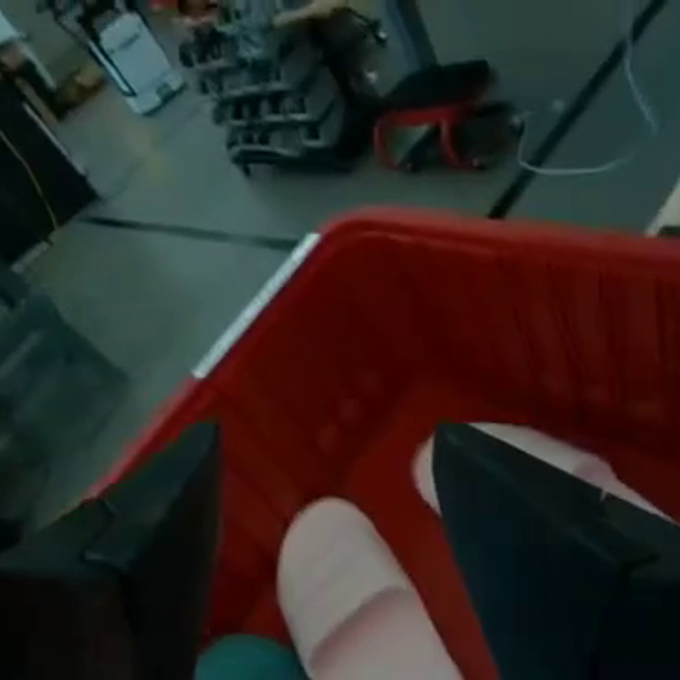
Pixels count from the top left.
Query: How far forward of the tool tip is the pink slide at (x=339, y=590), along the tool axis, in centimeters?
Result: 25.1
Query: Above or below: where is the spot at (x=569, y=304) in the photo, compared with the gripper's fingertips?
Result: Above.
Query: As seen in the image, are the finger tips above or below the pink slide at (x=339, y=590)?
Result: Above.
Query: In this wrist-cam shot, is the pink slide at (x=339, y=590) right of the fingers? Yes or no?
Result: Yes.
